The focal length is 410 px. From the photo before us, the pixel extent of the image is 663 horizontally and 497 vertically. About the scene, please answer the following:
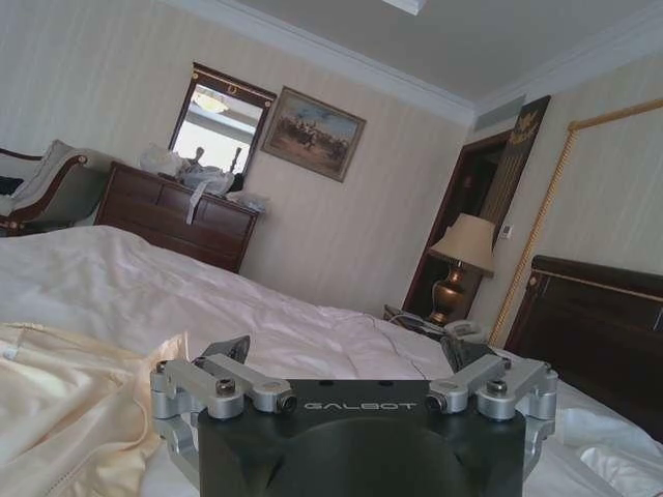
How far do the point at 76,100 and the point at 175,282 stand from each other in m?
3.047

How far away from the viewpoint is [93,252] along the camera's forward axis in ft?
4.292

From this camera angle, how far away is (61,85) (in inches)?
135.76

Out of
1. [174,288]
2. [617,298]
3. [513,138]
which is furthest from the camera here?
[513,138]

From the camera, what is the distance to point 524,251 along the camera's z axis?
2387 mm

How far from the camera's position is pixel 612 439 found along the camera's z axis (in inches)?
49.79

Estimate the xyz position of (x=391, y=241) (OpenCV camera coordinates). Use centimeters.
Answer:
(62.0, -8.9, 391.6)

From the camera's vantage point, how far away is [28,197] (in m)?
2.819

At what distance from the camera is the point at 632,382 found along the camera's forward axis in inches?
57.24

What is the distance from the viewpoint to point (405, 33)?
3.052 meters

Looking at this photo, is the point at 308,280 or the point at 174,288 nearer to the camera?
the point at 174,288

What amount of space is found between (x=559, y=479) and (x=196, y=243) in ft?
9.635

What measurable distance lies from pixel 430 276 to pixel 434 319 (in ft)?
4.221

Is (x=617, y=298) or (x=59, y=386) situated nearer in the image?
(x=59, y=386)

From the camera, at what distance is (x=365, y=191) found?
384.1 centimetres

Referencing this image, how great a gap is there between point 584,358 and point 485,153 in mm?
2267

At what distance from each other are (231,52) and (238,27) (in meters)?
0.226

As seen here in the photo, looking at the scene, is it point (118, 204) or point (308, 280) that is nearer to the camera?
point (118, 204)

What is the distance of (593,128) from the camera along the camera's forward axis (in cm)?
218.1

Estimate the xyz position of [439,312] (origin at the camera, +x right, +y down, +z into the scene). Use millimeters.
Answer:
(738, 400, 2648)

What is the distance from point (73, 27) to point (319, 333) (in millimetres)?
3677

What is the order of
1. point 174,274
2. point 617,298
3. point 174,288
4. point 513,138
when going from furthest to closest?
1. point 513,138
2. point 617,298
3. point 174,274
4. point 174,288

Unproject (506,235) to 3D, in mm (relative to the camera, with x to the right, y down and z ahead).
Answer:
(1175, -101, 2649)
